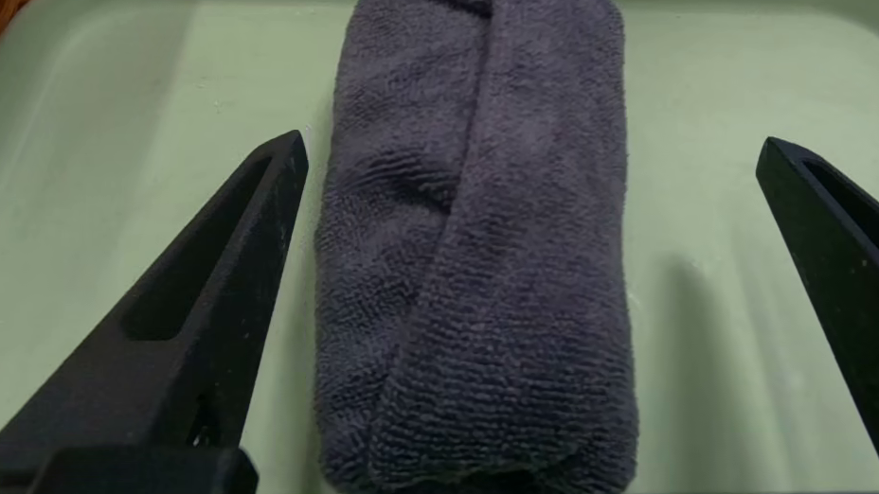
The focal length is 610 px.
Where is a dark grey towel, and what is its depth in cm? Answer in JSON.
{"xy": [476, 381], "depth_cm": 9.0}
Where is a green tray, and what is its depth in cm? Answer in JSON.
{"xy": [161, 64], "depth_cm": 17.8}
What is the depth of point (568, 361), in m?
0.093
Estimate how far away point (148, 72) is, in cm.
17.6
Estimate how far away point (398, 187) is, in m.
0.106
